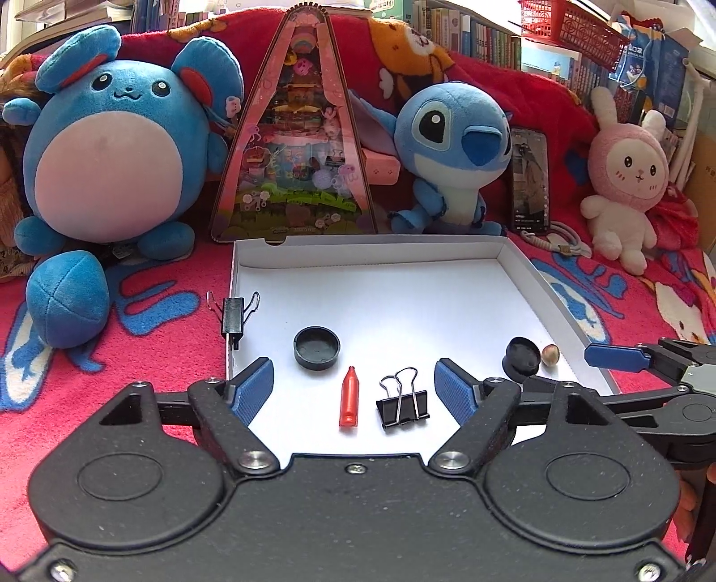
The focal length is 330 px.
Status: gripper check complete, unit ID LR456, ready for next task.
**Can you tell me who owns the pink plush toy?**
No, I can't tell its owner

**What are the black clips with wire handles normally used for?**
Holding sheets of paper together

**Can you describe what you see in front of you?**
A shallow white tray holding a few small items sits on a red patterned blanket, with plush toys and a triangular picture box behind it and a black gripper in the foreground.

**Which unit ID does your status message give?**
The unit ID is LR456.

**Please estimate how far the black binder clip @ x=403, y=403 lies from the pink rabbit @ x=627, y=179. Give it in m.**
Approx. 0.514m.

